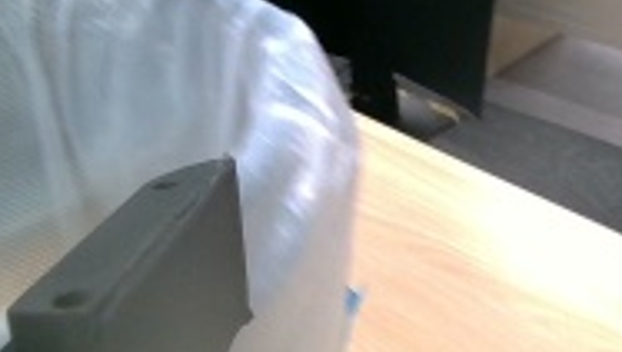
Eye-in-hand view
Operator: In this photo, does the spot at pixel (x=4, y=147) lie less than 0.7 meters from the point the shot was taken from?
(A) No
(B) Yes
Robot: B
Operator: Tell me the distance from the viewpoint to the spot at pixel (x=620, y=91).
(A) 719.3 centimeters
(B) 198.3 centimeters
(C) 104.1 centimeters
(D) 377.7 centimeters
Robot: B
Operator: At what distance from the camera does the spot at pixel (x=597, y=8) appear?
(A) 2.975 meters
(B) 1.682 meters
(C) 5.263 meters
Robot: B
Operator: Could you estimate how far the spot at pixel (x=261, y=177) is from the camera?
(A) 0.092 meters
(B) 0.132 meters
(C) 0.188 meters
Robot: C
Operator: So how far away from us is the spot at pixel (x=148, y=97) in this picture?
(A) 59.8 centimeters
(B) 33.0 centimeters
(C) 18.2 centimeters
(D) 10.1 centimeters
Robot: B
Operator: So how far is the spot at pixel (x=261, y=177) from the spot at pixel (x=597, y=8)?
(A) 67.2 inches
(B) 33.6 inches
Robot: A
